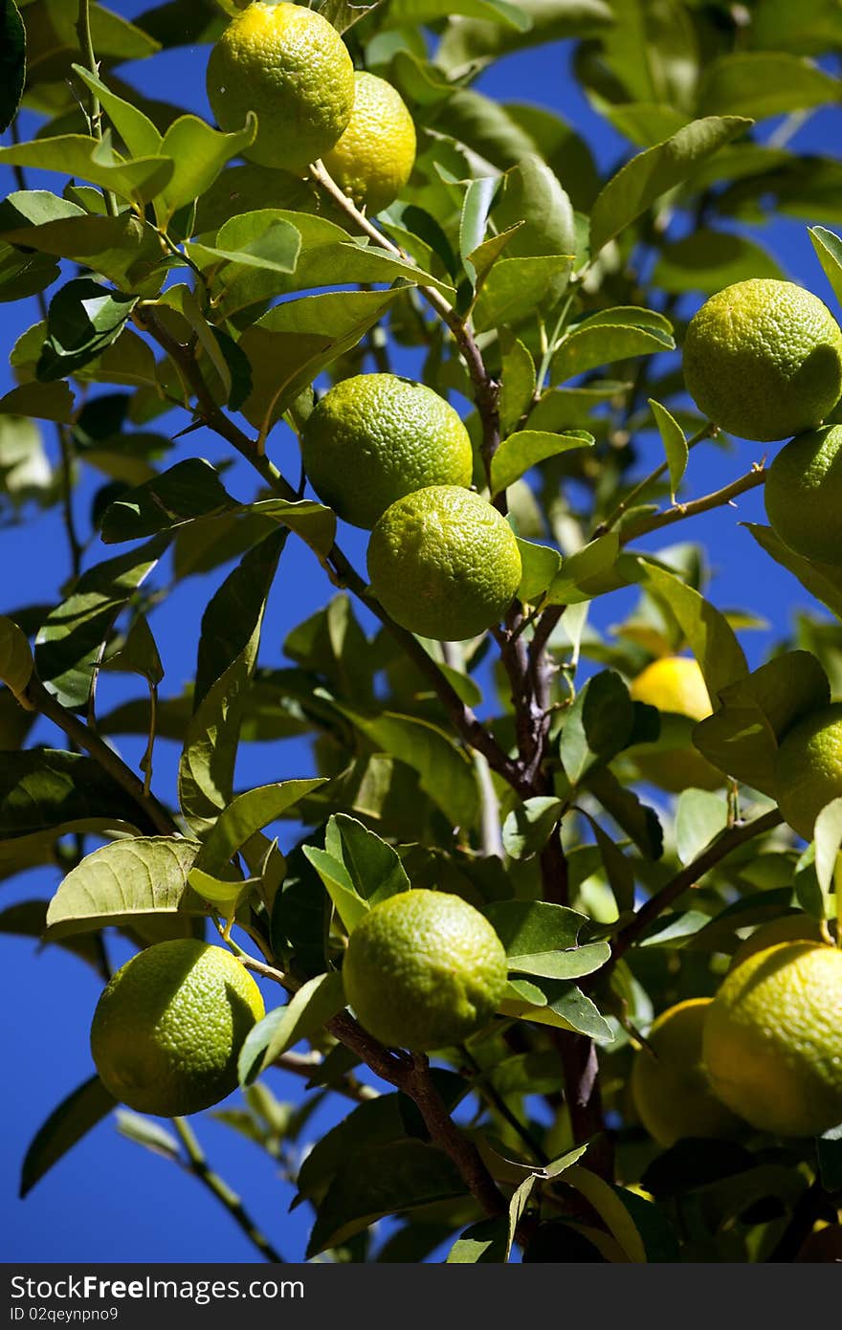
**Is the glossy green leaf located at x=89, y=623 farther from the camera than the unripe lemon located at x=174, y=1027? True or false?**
True.

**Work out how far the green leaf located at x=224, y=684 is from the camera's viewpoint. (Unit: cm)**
About 78.7 cm.

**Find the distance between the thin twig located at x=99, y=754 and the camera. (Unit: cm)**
About 82.7 cm.

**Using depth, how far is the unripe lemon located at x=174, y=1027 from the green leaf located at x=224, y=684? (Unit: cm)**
About 13.5 cm.

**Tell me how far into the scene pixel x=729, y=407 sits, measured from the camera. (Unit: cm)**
About 79.2 cm.

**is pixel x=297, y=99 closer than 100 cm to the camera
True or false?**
True.

